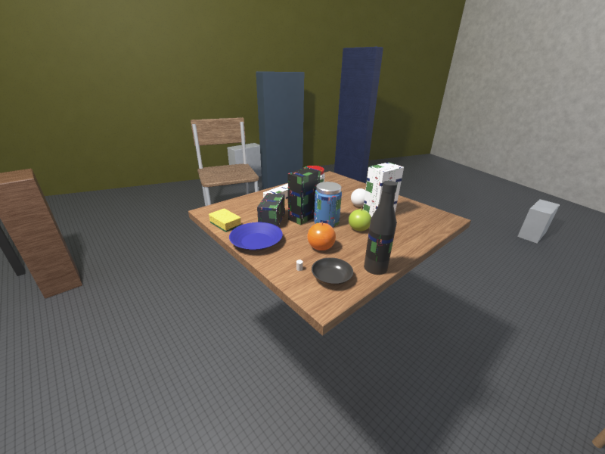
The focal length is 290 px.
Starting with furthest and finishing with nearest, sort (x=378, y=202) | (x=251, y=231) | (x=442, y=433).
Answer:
(x=442, y=433) > (x=378, y=202) > (x=251, y=231)

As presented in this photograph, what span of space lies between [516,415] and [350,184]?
117.3cm

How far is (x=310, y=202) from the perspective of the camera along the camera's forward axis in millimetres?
938

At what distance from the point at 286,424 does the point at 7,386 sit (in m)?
1.224

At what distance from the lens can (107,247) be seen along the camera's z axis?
86.75 inches

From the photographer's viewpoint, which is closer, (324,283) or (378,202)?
(324,283)

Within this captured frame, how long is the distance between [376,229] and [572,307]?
1854 mm

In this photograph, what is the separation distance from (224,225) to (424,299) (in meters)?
1.401

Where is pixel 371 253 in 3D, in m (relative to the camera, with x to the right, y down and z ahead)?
(0.168, 0.065, 0.702)

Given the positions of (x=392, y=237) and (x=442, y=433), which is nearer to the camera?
(x=392, y=237)

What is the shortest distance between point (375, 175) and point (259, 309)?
1.101m

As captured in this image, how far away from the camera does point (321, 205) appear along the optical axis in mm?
890

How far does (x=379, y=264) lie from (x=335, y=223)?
253mm

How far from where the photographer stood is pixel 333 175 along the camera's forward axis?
138.0 cm

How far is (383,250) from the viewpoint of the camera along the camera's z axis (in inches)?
27.02

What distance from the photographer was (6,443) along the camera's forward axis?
1.068 m

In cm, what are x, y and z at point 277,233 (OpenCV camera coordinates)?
(-7.5, 1.9, 85.9)

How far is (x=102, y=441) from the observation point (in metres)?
1.077

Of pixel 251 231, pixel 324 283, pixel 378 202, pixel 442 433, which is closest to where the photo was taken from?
pixel 324 283

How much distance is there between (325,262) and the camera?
0.738 meters

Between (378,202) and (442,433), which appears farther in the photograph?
(442,433)

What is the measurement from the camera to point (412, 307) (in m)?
1.707

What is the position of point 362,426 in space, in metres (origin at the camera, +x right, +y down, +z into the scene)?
(0.237, 0.785, 1.138)
